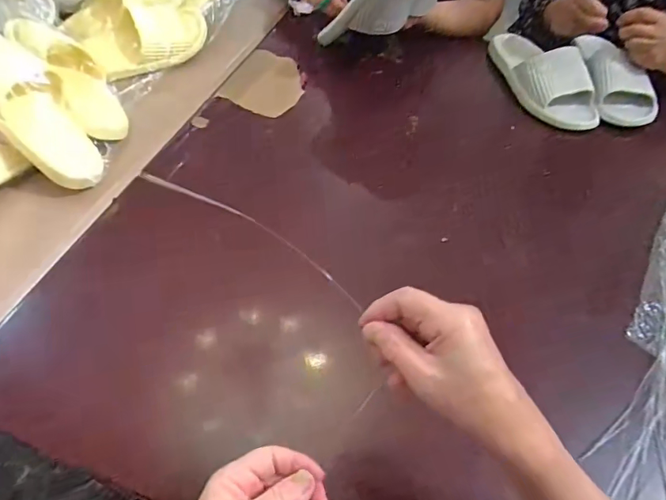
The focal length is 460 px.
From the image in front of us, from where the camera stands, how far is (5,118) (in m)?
0.59

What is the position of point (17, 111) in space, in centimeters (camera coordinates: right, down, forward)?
(-40.5, -17.8, 58.7)

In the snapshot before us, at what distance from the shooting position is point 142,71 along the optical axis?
80.4 cm

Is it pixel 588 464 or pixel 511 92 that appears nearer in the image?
pixel 588 464

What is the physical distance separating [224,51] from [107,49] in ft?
0.73

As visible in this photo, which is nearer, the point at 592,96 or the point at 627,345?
the point at 627,345

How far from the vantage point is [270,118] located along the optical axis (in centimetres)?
80.0

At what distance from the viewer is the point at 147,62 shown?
0.81m

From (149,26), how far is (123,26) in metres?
0.04

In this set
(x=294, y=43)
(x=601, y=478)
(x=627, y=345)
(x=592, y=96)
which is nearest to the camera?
(x=601, y=478)

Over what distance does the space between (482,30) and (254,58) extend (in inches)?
19.32

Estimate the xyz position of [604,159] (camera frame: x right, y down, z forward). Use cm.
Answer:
(42.4, -14.1, 71.4)

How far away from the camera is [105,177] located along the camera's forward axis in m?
0.67

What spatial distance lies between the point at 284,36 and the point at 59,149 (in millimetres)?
556

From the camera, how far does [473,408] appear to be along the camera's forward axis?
11.04 inches

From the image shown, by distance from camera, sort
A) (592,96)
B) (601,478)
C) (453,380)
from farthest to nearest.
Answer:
(592,96)
(601,478)
(453,380)

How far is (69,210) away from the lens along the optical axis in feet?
2.17

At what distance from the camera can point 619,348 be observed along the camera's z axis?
0.55m

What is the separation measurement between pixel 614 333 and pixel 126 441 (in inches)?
44.67

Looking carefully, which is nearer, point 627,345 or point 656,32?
point 627,345

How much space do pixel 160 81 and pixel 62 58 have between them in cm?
17.3

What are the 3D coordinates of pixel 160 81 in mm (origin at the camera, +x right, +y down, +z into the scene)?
(-312, -305, 827)

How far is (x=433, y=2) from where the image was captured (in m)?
0.85
